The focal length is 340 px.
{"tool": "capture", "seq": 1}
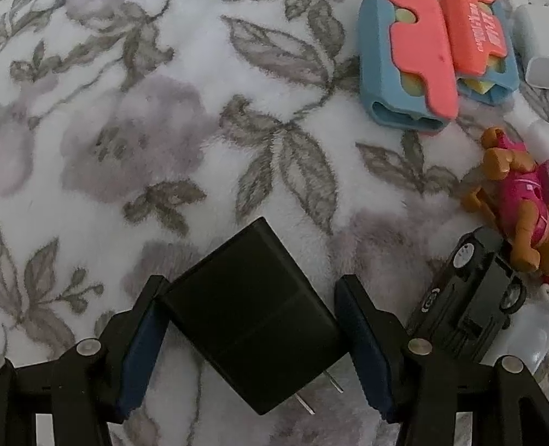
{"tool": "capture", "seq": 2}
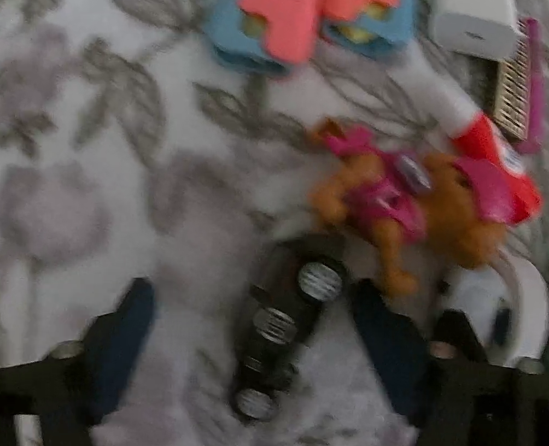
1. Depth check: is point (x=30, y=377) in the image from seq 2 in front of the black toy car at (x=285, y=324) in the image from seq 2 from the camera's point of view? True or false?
True.
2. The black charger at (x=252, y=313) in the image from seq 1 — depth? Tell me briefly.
Its depth is about 0.09 m.
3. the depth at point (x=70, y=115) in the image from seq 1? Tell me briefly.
About 0.14 m from the camera.
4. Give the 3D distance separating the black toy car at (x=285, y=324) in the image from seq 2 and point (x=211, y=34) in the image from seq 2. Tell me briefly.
Looks like 0.11 m.
